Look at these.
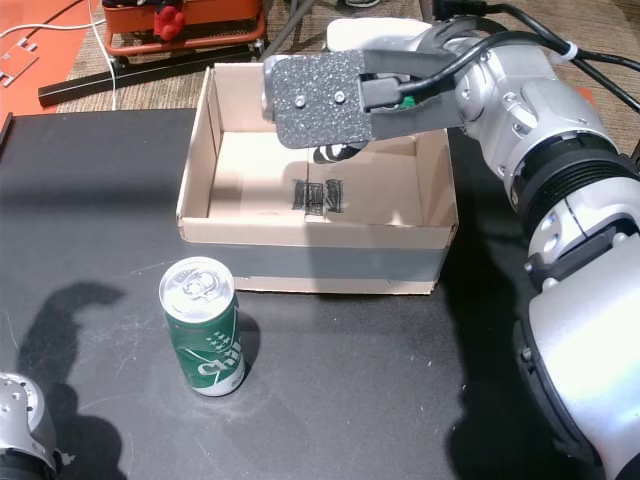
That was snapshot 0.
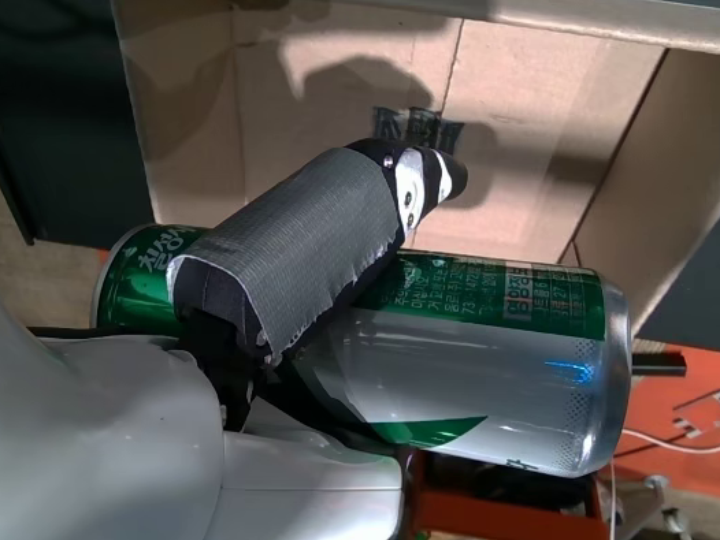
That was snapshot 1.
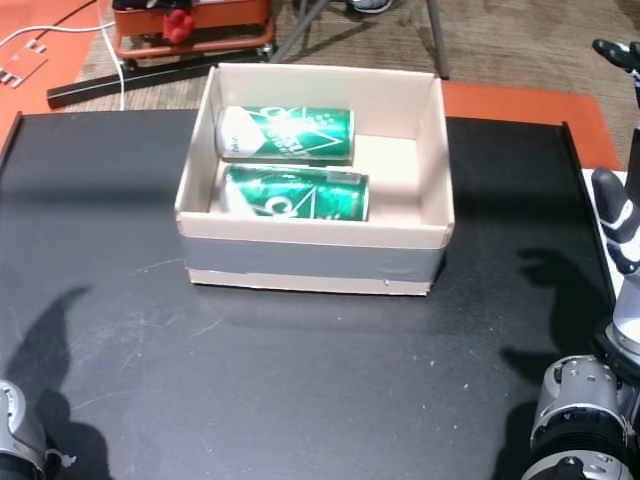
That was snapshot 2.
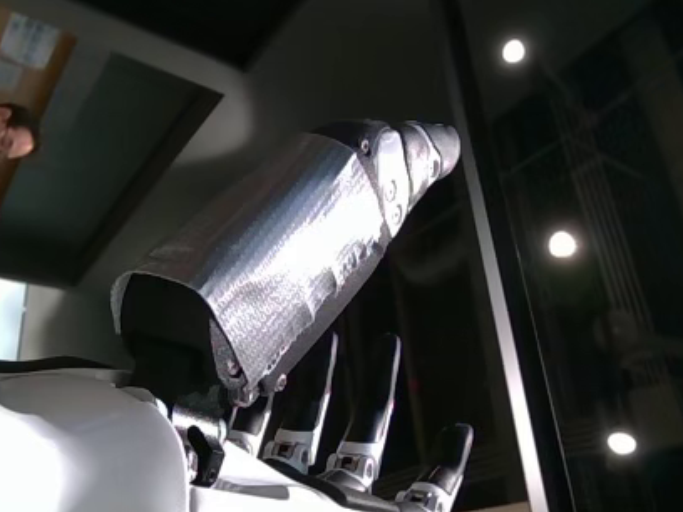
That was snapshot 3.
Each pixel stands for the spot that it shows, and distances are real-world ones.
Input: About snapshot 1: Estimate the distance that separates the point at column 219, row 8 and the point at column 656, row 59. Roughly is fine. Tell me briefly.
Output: Roughly 20 cm in a straight line.
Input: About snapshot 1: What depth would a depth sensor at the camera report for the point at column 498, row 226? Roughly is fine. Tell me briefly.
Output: 32 cm from the camera.
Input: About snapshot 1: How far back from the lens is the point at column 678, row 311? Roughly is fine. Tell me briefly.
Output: Depth: 34 cm.
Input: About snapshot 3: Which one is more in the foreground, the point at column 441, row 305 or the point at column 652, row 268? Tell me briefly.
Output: Going with the point at column 652, row 268.
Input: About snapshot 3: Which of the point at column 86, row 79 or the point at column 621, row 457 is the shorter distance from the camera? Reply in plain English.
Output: The point at column 621, row 457, by the look of it.
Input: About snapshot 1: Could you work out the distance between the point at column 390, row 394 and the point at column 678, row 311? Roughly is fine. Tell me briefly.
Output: Estimated: 29 cm.
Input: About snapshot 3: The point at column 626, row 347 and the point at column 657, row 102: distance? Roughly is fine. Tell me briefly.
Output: Roughly 129 cm in a straight line.
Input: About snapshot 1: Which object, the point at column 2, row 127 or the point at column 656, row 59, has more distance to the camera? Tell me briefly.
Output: Probably the point at column 2, row 127.
